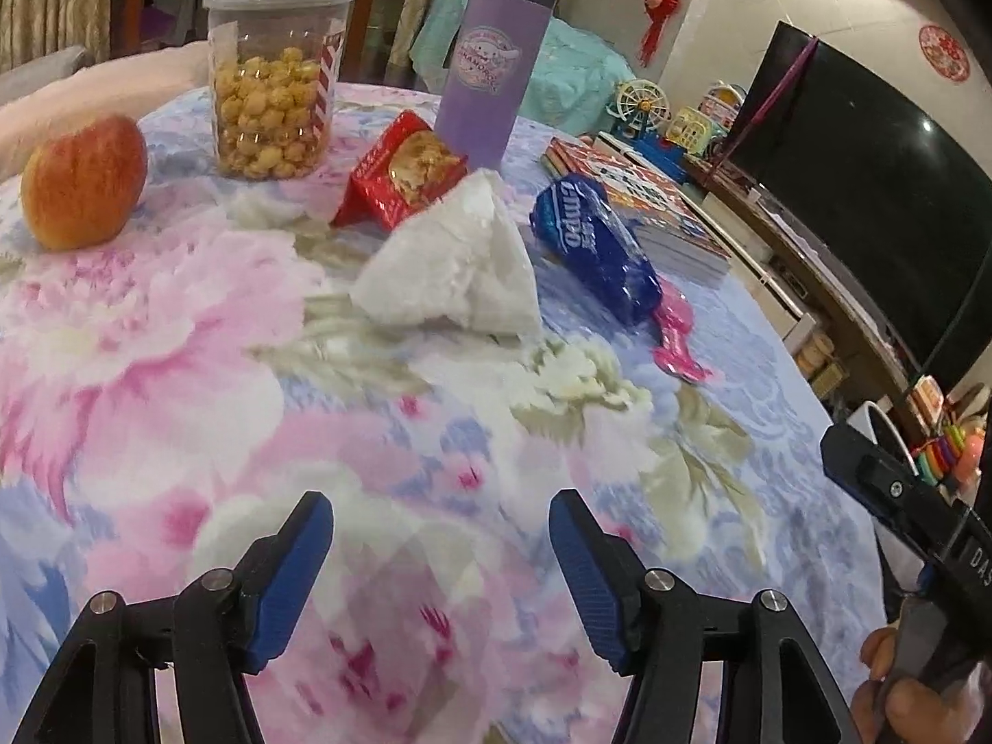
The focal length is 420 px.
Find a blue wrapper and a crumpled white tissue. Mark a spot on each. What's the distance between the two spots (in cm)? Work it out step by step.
Blue wrapper: at (594, 254), depth ~ 22.8 cm
Crumpled white tissue: at (457, 268), depth ~ 16.4 cm
Offset in the image plane ~ 9.0 cm
Depth offset = 22.8 - 16.4 = 6.4 cm
Distance = sqrt(offset in the image plane**2 + depth offset**2) = sqrt(9.0**2 + 6.4**2) = 11.0 cm
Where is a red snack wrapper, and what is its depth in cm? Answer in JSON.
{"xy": [399, 175], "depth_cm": 21.7}
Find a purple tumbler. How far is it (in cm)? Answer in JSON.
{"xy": [491, 69], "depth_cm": 23.1}
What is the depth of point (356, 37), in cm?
175.7
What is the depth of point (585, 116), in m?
1.443
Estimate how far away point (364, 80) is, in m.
1.977
